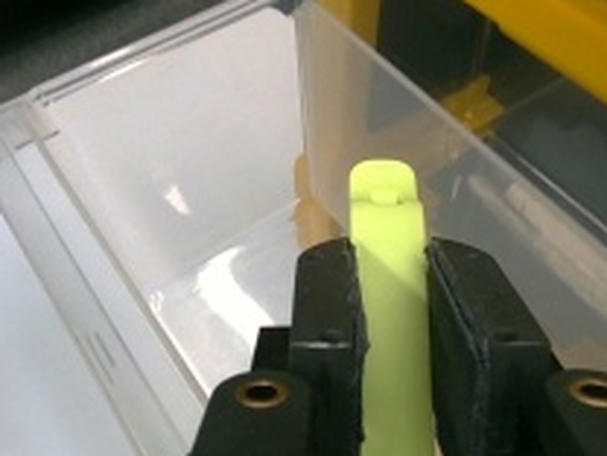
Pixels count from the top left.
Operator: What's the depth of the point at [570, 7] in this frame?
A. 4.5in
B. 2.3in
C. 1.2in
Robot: A. 4.5in
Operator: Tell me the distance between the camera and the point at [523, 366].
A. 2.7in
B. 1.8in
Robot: A. 2.7in
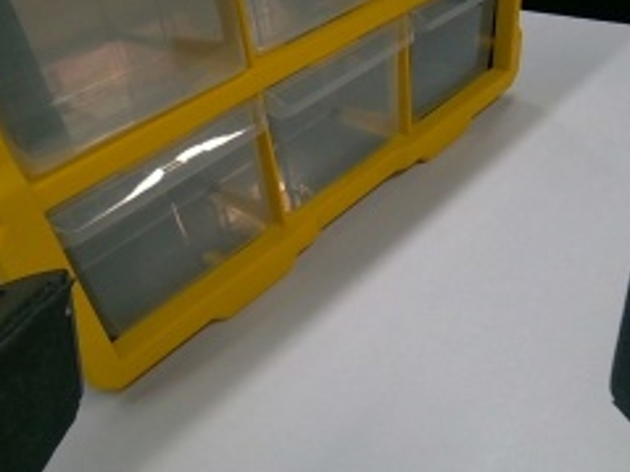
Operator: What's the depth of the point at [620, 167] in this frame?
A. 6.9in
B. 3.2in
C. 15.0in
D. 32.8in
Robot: C. 15.0in
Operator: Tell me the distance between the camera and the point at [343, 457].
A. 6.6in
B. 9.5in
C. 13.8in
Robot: B. 9.5in
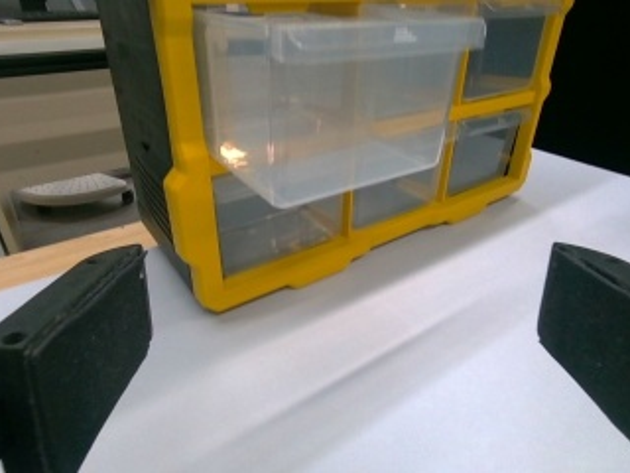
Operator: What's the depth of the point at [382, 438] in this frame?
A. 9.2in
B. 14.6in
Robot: A. 9.2in
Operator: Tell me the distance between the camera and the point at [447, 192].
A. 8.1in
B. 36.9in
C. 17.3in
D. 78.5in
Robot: C. 17.3in
